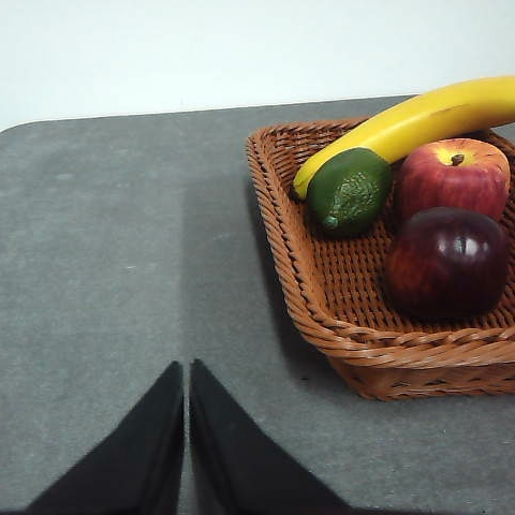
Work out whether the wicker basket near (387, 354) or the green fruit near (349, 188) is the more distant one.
That would be the green fruit.
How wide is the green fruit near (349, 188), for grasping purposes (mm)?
I'd estimate 53 millimetres.
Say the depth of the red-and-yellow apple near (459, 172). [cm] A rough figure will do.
31 centimetres.
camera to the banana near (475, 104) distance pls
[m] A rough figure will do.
Roughly 0.37 metres from the viewpoint.
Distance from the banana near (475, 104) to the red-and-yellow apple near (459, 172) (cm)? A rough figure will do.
It comes to 10 centimetres.
